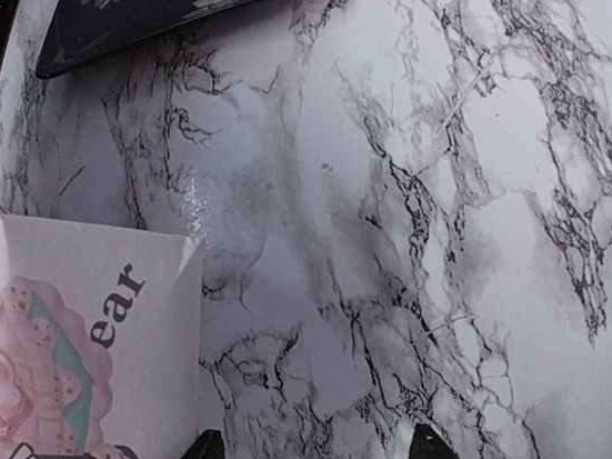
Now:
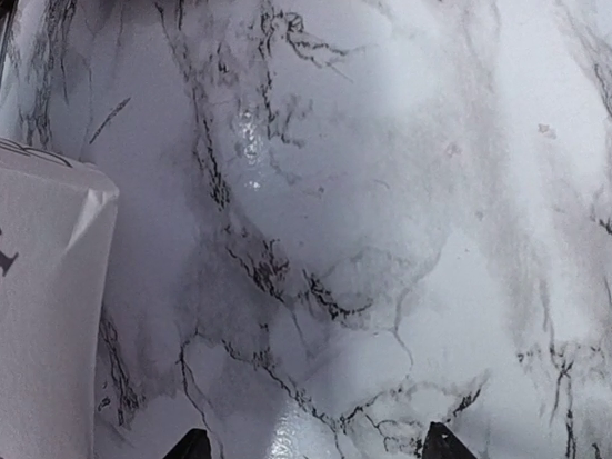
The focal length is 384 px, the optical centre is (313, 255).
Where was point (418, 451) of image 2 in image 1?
[266, 383]
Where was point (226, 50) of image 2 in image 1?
[144, 134]
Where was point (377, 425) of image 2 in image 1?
[237, 365]
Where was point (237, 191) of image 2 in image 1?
[150, 223]
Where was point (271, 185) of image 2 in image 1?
[169, 217]
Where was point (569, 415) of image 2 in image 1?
[366, 351]
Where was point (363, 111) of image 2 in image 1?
[219, 169]
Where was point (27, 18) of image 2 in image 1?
[6, 97]
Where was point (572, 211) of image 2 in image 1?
[345, 214]
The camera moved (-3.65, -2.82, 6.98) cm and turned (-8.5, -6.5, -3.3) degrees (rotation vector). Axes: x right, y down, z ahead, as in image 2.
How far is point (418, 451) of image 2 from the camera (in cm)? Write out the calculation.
Same point in image 1: (266, 383)
Lens distortion: too large to triangulate
Depth ≈ 10.4 cm
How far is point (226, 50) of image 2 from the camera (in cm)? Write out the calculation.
Same point in image 1: (144, 134)
Lens distortion: too large to triangulate
Depth ≈ 11.9 cm
